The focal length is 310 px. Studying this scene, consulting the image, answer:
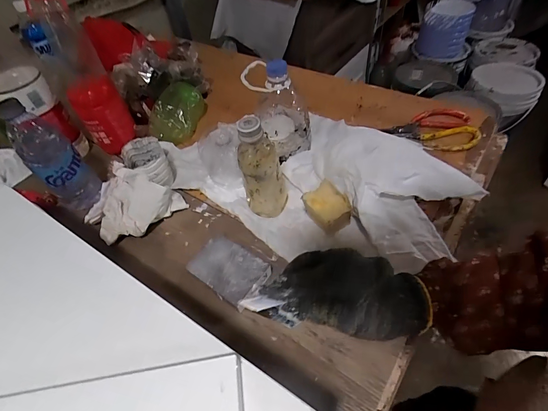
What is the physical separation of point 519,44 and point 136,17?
1703 millimetres

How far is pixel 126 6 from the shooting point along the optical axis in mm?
1156

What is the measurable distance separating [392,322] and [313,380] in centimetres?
13.6

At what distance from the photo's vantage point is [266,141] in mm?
405

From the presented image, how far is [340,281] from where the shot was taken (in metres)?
0.270

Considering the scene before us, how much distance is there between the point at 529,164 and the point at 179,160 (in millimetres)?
1607

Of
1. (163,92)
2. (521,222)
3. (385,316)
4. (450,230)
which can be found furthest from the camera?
(521,222)

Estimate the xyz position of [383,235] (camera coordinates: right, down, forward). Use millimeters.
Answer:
(145, 39, 417)

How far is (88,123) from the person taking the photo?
1.919ft

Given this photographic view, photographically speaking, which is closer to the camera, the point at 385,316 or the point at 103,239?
the point at 385,316

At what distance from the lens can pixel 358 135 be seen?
0.478m

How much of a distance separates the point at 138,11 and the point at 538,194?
1.903m

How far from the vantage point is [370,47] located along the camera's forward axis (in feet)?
5.175

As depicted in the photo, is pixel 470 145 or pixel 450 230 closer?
pixel 450 230

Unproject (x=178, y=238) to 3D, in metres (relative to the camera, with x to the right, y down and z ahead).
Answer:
(-0.149, 0.051, 0.488)

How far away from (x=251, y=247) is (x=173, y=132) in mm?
316

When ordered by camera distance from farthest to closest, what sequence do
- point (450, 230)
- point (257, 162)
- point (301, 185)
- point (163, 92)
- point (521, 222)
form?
1. point (521, 222)
2. point (163, 92)
3. point (301, 185)
4. point (450, 230)
5. point (257, 162)

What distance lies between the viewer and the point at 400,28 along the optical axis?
1.734 m

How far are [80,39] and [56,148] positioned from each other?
25.8 cm

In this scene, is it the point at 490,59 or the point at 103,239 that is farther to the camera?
the point at 490,59

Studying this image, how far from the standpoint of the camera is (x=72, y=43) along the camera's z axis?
586mm

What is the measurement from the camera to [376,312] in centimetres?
26.0

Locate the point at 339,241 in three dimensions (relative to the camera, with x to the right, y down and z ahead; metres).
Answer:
(0.096, 0.053, 0.458)
